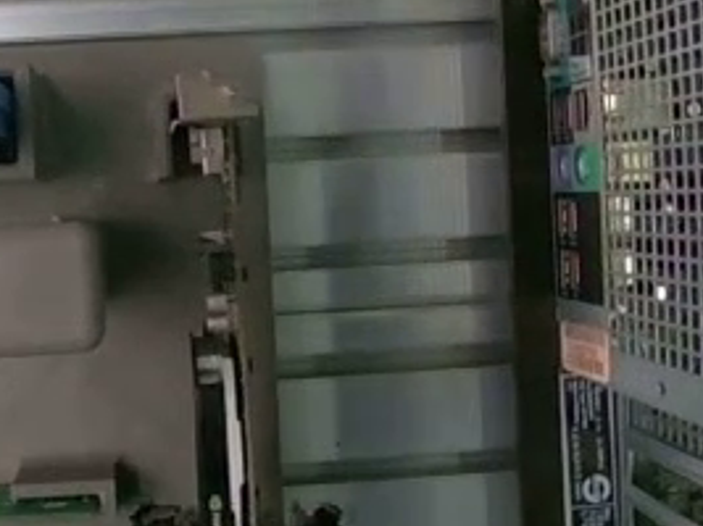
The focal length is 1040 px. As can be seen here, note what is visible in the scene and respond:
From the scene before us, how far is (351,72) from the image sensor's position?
1.246 ft

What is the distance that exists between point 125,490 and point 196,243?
9.3cm

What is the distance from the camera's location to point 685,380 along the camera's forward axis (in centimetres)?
29.6

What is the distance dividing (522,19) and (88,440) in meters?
0.214

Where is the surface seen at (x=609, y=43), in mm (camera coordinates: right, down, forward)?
(77, -67, 330)

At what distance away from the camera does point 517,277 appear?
37.8cm

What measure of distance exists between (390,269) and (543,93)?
0.268 feet

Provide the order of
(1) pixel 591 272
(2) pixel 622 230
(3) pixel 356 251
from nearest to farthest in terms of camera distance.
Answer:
(2) pixel 622 230, (1) pixel 591 272, (3) pixel 356 251

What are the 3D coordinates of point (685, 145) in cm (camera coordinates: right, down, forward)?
(8.7, -3.1, 28.7)

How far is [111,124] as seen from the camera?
361 mm

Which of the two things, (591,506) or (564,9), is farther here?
(591,506)

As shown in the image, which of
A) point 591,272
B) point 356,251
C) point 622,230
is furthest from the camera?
point 356,251

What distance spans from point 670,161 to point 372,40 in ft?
0.411

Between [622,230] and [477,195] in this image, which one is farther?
[477,195]

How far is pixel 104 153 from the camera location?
1.185ft

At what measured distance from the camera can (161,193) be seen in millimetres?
366

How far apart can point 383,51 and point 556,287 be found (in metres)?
0.105

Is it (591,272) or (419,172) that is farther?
(419,172)

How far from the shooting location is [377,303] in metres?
0.387

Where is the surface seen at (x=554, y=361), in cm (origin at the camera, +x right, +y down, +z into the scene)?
(7.1, 3.5, 38.3)

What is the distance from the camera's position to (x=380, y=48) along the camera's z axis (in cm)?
38.1

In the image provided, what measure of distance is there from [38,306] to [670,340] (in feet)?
0.578

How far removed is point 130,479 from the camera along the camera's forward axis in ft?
1.214
